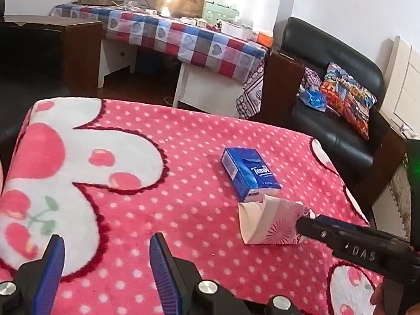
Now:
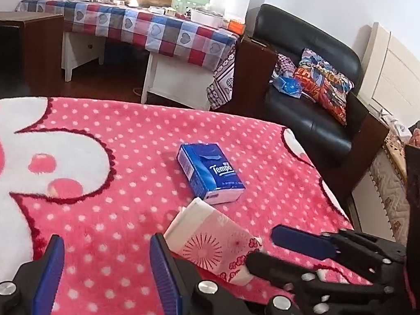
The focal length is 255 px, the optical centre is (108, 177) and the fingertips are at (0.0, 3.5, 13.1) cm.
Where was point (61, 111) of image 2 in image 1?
[114, 112]
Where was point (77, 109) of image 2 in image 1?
[129, 111]
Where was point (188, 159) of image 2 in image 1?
[232, 160]
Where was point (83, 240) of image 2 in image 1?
[144, 227]
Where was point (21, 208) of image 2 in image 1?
[85, 196]
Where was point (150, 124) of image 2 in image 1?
[195, 128]
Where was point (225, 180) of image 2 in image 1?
[265, 180]
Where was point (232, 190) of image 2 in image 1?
[270, 190]
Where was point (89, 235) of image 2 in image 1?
[149, 222]
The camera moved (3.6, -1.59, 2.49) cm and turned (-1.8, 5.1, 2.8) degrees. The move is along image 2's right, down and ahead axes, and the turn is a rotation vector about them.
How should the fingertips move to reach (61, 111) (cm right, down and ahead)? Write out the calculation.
Same point in image 1: (114, 112)
Lens distortion: too large to triangulate
Estimated depth ≈ 33.0 cm
Right of the camera ≈ -6.4 cm
Down from the camera ≈ -8.8 cm
Offset = (right, down, depth) − fingertips = (-6.4, -8.8, 33.0) − (0.0, 3.5, 13.1) = (-6.4, -12.3, 19.9) cm
Between the fingers? no
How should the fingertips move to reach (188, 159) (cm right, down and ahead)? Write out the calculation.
Same point in image 1: (232, 160)
Lens distortion: too large to triangulate
Estimated depth ≈ 26.8 cm
Right of the camera ≈ 8.7 cm
Down from the camera ≈ -1.9 cm
Offset = (right, down, depth) − fingertips = (8.7, -1.9, 26.8) − (0.0, 3.5, 13.1) = (8.7, -5.4, 13.7) cm
Between the fingers? no
